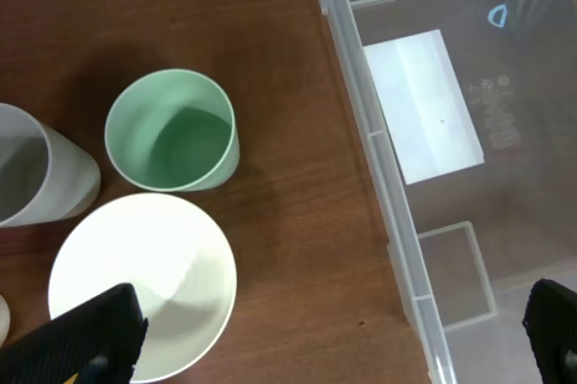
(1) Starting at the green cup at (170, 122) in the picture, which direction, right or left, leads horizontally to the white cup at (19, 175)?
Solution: left
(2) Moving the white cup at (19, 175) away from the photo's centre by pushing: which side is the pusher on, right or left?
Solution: right
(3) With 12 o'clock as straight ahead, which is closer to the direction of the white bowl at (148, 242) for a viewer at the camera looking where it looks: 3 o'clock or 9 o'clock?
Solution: 9 o'clock
